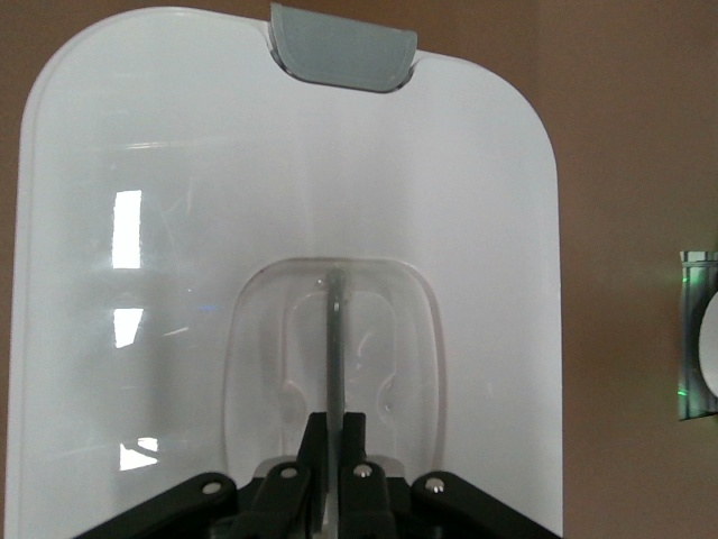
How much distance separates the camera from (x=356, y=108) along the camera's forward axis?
20.1cm

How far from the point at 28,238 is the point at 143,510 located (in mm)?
107

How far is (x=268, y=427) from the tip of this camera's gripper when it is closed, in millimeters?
40

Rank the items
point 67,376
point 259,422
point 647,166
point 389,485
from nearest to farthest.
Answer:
point 389,485
point 67,376
point 259,422
point 647,166

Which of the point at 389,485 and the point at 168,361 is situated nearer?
the point at 389,485

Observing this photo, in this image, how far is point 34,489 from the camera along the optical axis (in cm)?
14.9

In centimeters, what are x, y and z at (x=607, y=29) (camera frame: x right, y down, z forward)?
(22.6, -22.5, 39.7)

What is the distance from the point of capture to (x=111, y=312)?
0.548 ft

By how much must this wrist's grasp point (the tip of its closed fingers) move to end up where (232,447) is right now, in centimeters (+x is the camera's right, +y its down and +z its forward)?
(-4.5, 1.1, 2.0)

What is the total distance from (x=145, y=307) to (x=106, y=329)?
1.6 cm

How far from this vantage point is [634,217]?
1.368 feet

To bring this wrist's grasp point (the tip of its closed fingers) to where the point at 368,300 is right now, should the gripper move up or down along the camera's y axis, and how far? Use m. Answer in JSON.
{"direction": "up", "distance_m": 0.050}

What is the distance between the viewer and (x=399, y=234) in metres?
0.205

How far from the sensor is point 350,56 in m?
0.198

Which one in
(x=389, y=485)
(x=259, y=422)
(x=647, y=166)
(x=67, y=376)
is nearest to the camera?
(x=389, y=485)

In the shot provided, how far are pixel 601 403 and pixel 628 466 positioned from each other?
0.076 meters

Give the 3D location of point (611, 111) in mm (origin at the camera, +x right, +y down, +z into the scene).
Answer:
(232, -151, 401)

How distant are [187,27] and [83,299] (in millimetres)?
114

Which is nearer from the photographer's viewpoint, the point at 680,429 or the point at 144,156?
the point at 144,156

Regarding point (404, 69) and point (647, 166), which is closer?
point (404, 69)

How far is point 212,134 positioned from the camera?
0.601ft

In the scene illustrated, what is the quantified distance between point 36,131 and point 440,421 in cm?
20.0

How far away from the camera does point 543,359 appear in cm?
21.0

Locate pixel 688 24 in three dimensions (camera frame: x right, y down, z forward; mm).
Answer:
(332, -255, 442)

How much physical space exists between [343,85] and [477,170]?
0.075m

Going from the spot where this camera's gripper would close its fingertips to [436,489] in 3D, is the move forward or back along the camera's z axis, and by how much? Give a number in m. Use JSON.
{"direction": "back", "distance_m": 0.057}

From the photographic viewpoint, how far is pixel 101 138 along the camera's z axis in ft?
0.541
